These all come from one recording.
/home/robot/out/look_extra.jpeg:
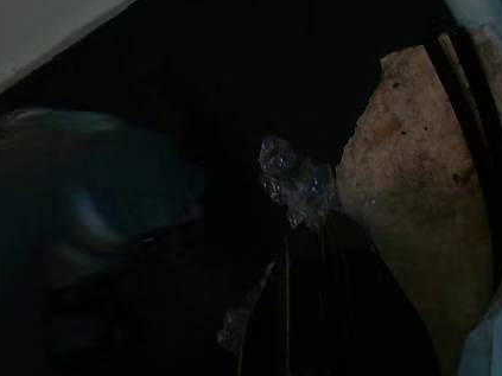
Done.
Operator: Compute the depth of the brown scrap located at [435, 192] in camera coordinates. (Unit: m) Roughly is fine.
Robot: About 0.10 meters.
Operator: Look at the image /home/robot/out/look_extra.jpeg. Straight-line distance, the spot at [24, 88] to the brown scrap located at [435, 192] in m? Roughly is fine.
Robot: About 0.71 meters.
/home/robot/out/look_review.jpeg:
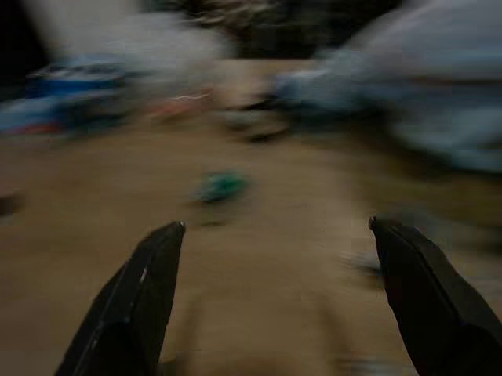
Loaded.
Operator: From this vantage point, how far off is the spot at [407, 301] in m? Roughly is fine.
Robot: About 0.08 meters.
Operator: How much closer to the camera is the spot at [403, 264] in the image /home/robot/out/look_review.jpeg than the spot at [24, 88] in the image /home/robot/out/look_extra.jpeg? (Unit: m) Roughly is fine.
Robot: 0.61 meters.
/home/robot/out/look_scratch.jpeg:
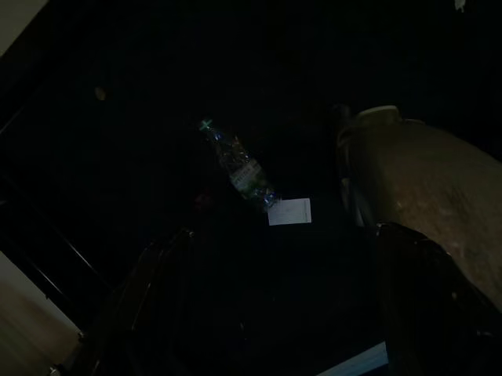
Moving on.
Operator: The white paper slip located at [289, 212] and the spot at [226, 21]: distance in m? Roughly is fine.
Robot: About 0.33 meters.
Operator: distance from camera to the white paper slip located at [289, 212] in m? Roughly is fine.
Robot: About 0.56 meters.
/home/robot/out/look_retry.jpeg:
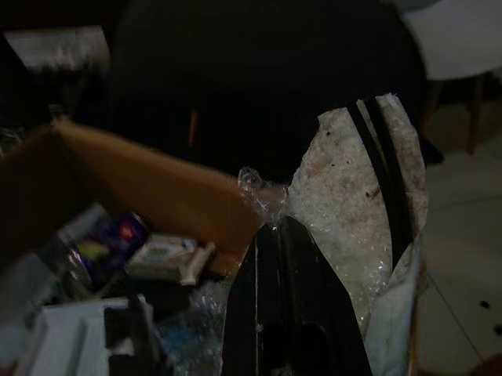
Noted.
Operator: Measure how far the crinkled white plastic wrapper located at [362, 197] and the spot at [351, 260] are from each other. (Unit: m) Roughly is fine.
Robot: About 0.02 meters.
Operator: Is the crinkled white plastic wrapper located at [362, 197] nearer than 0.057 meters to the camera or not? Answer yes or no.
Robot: No.
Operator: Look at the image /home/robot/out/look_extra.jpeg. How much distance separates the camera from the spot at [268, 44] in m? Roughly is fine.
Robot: About 0.65 meters.
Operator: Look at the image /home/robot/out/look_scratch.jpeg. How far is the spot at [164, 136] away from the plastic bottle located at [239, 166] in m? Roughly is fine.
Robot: About 0.14 meters.
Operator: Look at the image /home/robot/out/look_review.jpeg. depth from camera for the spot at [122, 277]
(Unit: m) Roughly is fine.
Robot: About 0.07 meters.
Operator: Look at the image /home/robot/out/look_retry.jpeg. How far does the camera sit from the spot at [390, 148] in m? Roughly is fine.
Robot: About 0.11 meters.
